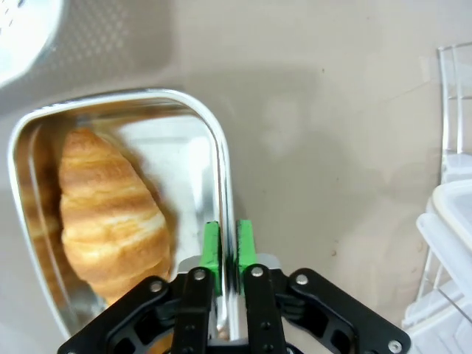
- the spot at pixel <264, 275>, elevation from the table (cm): 7.3
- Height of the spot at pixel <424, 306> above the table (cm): 2.1
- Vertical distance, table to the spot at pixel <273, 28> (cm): 0.0
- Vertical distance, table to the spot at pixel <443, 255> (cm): 8.7
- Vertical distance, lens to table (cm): 16.4
